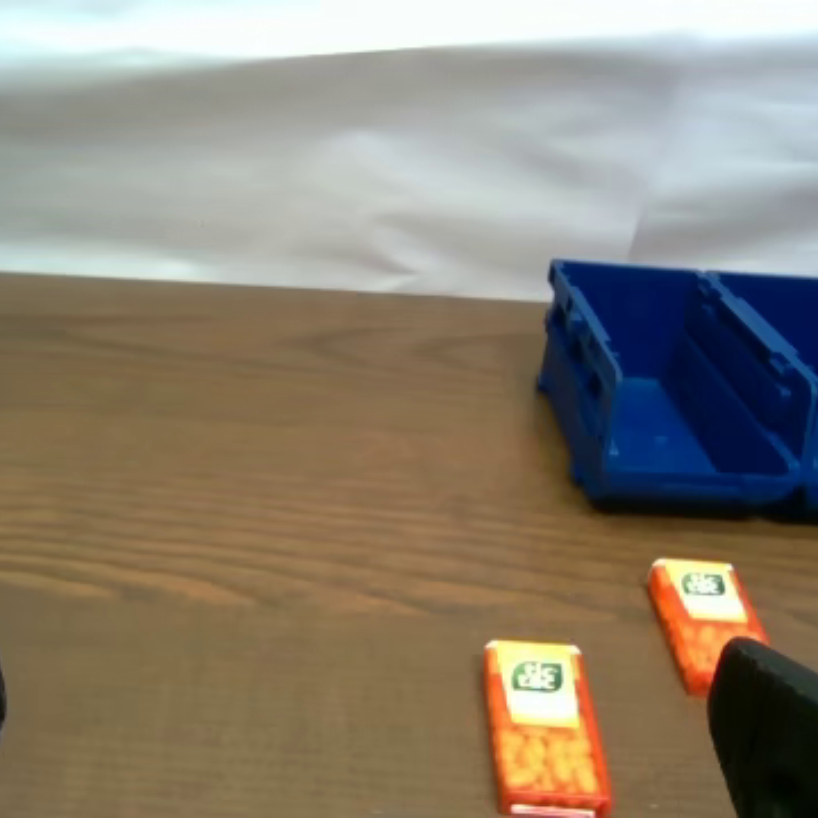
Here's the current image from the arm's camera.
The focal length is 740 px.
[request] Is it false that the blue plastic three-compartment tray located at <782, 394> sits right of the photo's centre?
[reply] No
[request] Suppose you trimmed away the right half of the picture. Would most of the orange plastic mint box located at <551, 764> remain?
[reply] No
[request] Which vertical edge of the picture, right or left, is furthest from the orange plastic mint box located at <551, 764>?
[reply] Left
